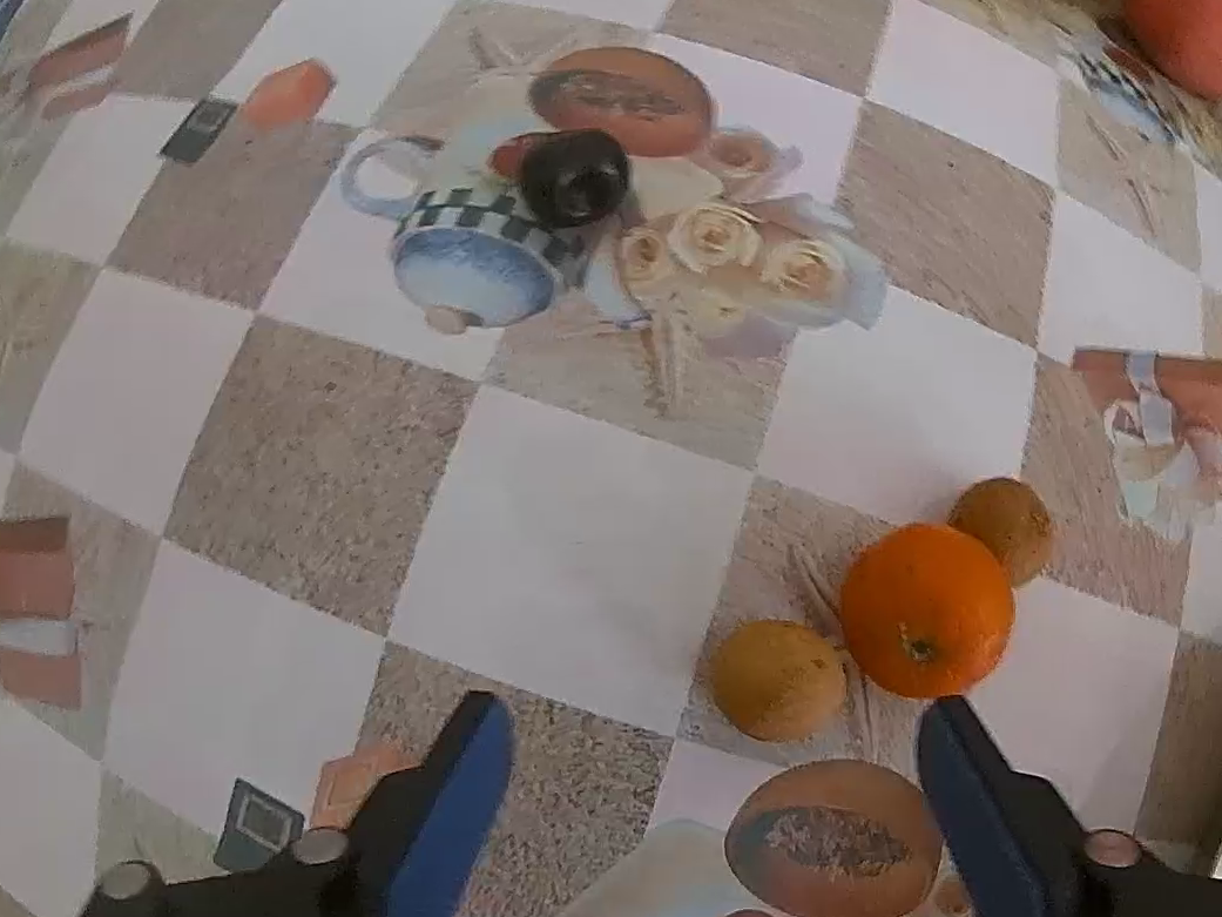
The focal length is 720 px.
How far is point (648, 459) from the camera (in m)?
0.163
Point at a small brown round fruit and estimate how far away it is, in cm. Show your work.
Location: (777, 681)
Opposite edges: (731, 634), (822, 725)
Size in the image = √((822 - 731)² + (725 - 634)²) = 129 px
True size ≈ 2.6 cm
Depth = focal length · true size / size in the image = 720 · 2.6 / 129 = 14.5 cm
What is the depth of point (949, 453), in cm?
17.4
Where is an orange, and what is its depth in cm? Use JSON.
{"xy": [927, 607], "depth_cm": 13.3}
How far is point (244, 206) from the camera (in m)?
0.158
